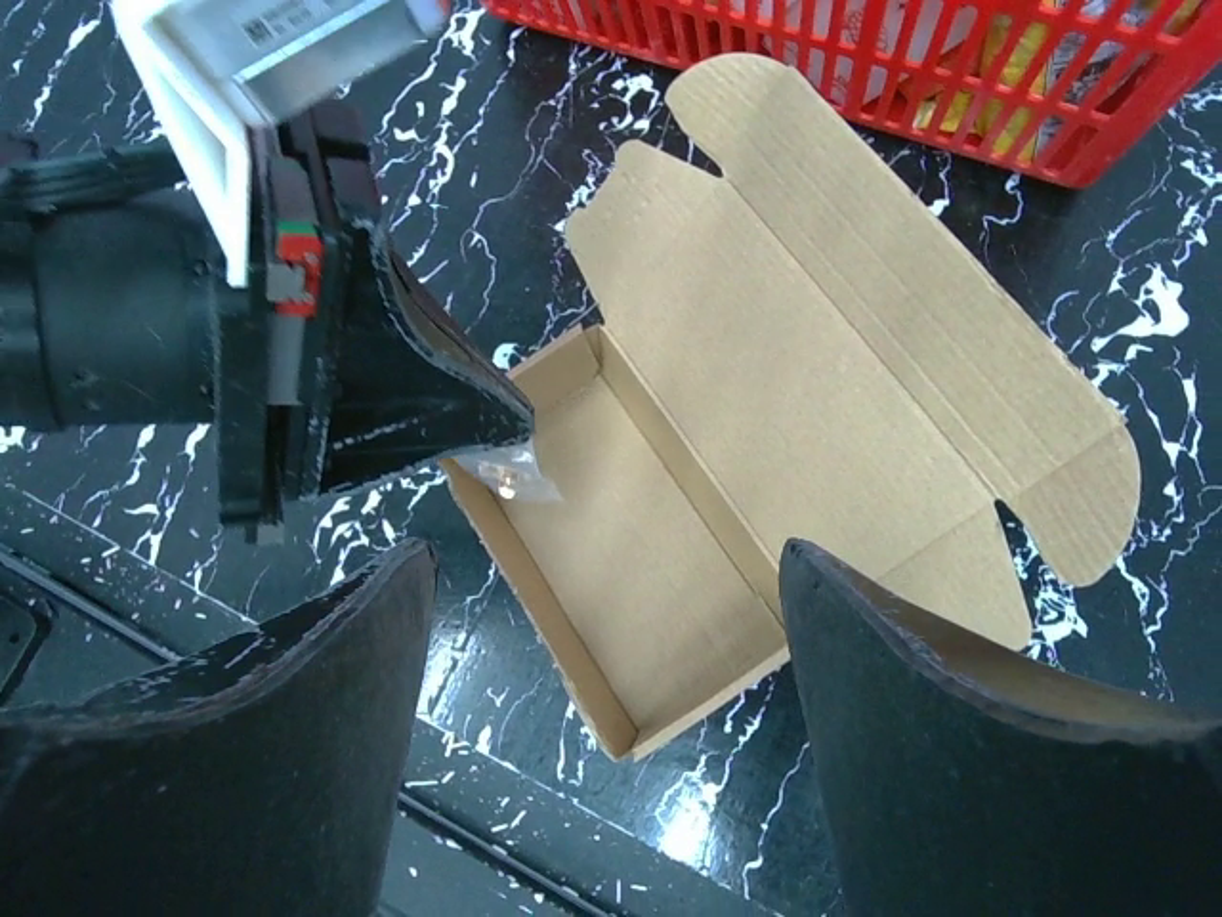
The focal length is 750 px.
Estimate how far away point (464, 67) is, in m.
0.482
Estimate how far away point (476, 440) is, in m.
0.248
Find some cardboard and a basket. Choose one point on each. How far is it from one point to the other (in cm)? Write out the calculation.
Cardboard: at (808, 367), depth ≈ 30.2 cm
Basket: at (1037, 86), depth ≈ 33.9 cm
Difference in the image plane ≈ 17.7 cm
Depth difference = 33.9 - 30.2 = 3.7 cm
Distance = sqrt(difference in the image plane^2 + depth difference^2) = sqrt(17.7^2 + 3.7^2) = 18.1 cm
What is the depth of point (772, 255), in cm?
30.6
